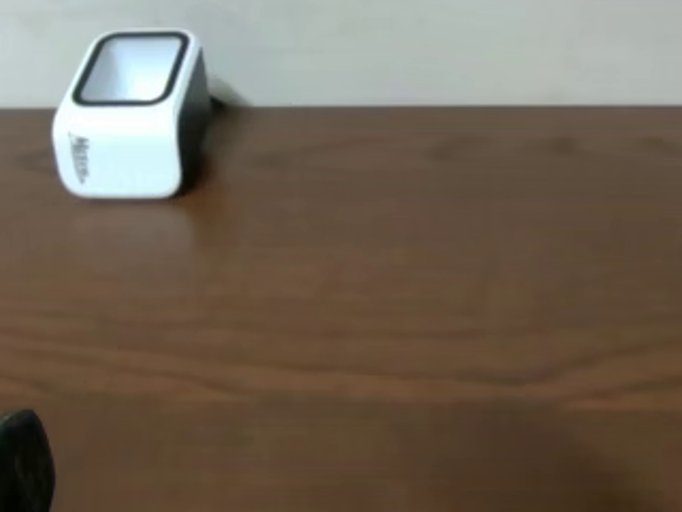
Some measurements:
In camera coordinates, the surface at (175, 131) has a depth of 461 millimeters.
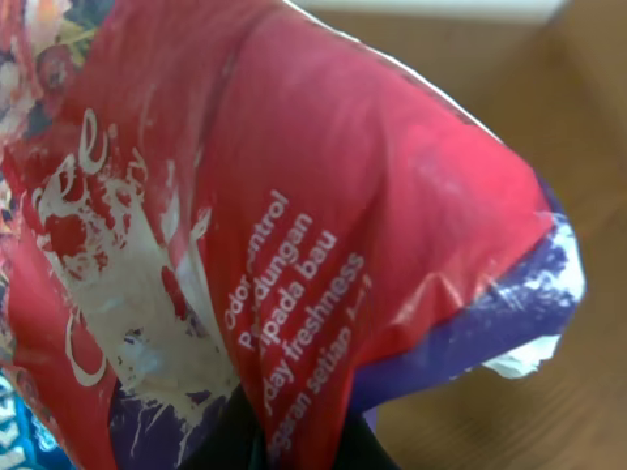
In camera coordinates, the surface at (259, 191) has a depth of 83 millimeters.
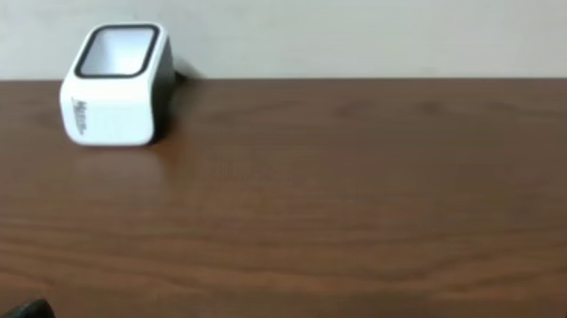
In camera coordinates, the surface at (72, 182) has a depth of 442 millimeters.
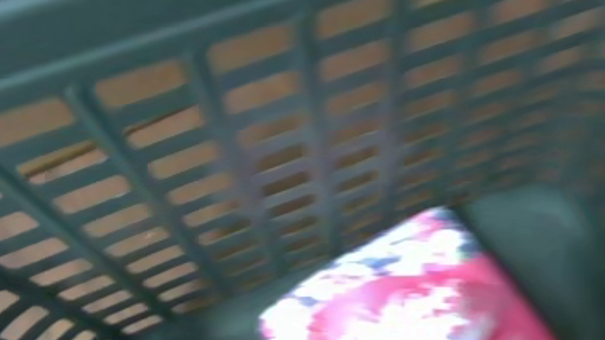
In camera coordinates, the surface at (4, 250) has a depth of 218 millimeters.
